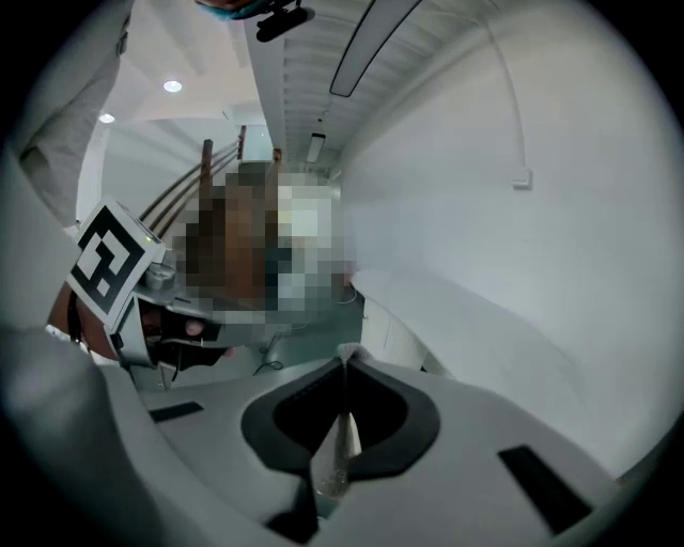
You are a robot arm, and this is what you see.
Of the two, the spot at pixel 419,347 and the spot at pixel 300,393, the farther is the spot at pixel 419,347.
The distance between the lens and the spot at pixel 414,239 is 1123 mm.
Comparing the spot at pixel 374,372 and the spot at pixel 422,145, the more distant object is the spot at pixel 422,145.
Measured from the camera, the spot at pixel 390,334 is 693 mm away.
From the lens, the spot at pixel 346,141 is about 2498 mm away.
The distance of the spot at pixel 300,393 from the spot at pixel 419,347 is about 793 mm.
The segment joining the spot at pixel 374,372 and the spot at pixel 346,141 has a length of 3522 mm.
